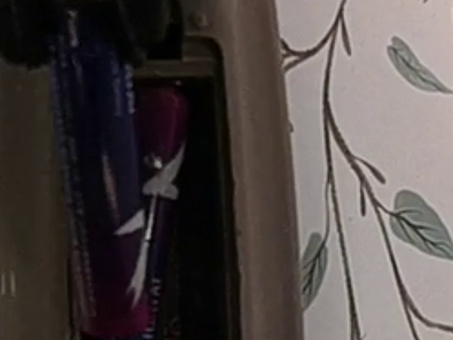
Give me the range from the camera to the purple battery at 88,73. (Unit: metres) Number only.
0.071
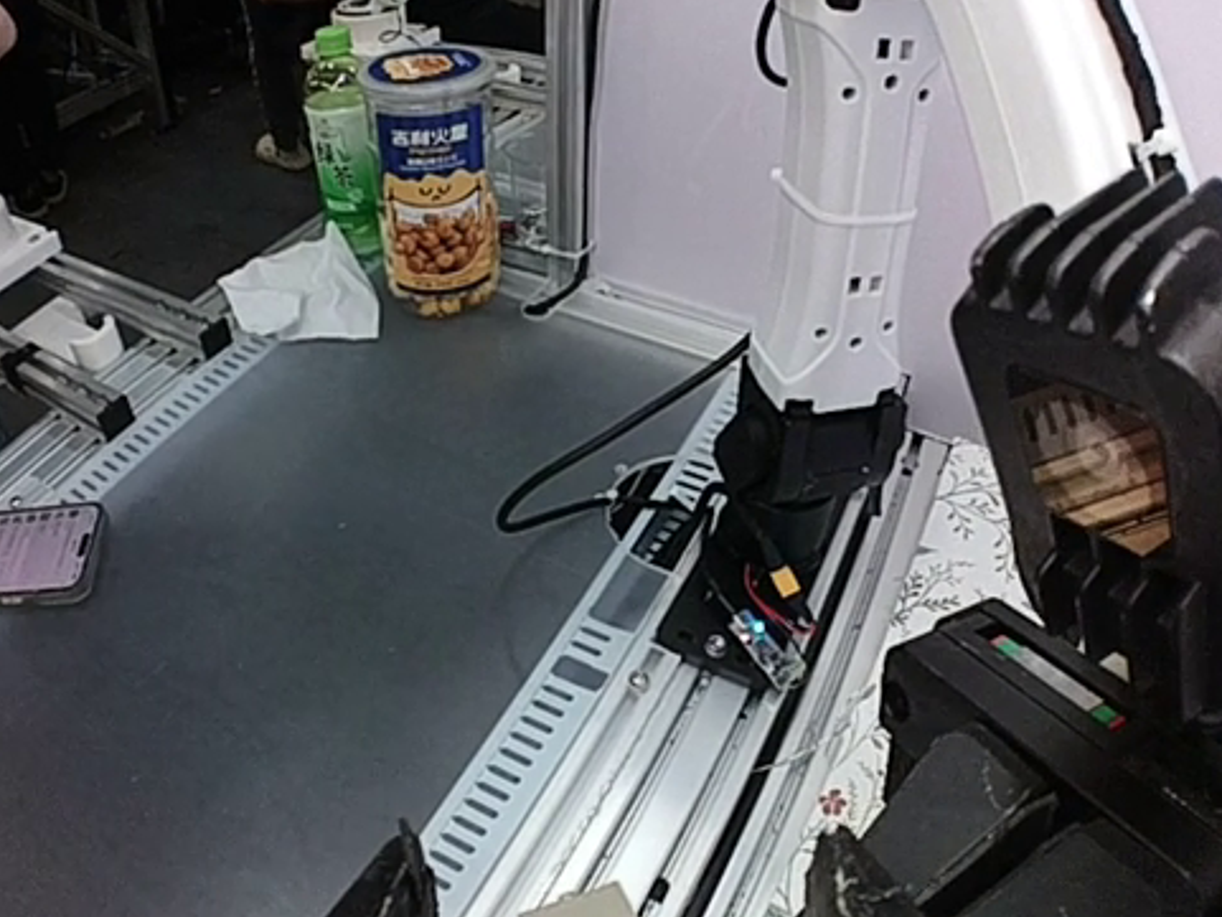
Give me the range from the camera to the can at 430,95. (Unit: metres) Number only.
0.568
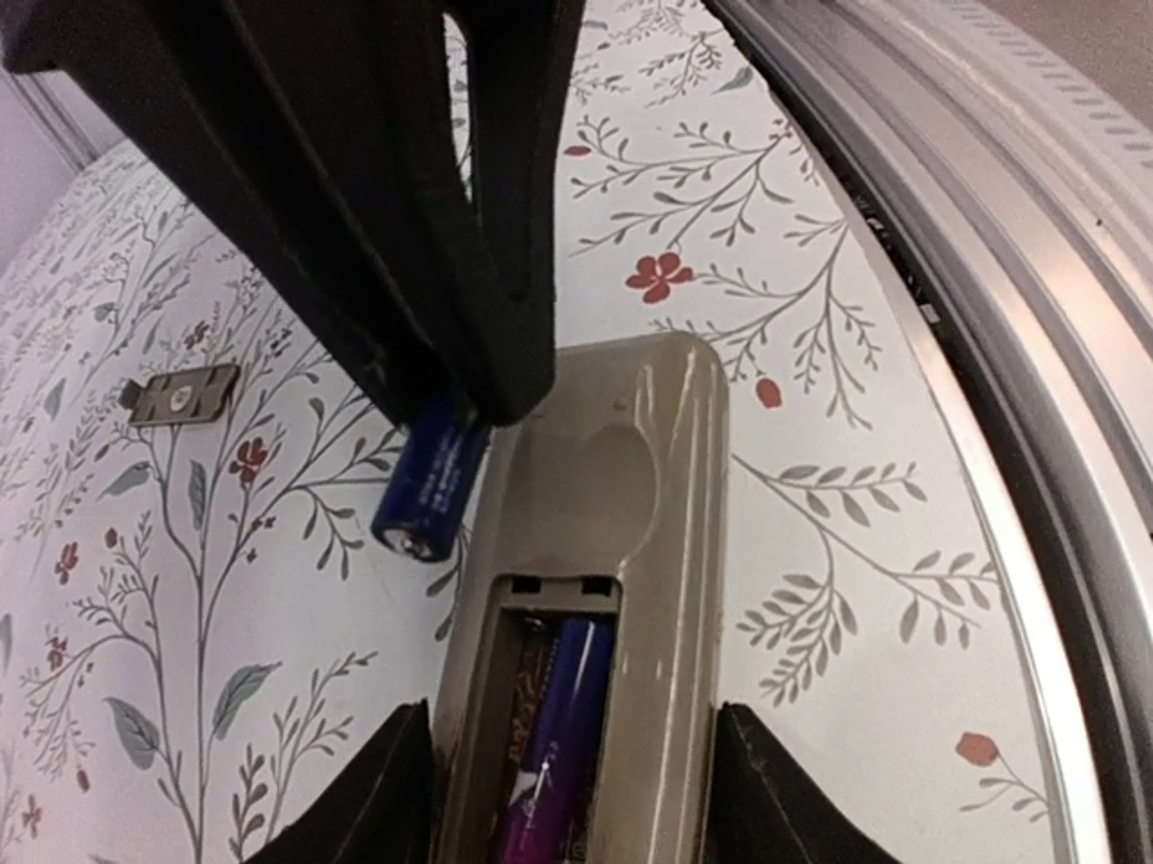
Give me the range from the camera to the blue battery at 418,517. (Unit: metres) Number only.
0.068
